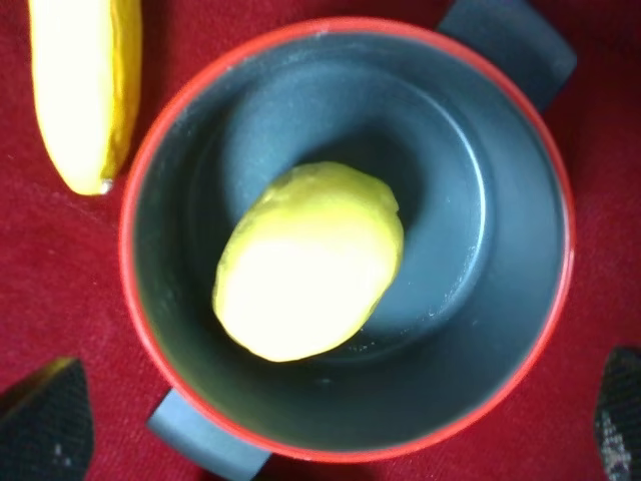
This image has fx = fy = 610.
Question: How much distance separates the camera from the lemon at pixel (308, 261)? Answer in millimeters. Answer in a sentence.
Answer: The camera sees the lemon at pixel (308, 261) at a depth of 206 millimeters.

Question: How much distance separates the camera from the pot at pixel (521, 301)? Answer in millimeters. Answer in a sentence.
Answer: The camera sees the pot at pixel (521, 301) at a depth of 226 millimeters.

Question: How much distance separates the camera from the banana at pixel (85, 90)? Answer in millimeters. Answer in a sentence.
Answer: The camera sees the banana at pixel (85, 90) at a depth of 235 millimeters.

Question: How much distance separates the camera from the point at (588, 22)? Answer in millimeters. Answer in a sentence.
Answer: The camera sees the point at (588, 22) at a depth of 263 millimeters.

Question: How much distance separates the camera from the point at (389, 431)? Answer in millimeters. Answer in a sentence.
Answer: The camera sees the point at (389, 431) at a depth of 210 millimeters.

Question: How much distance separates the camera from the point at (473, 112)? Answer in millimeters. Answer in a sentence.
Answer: The camera sees the point at (473, 112) at a depth of 243 millimeters.

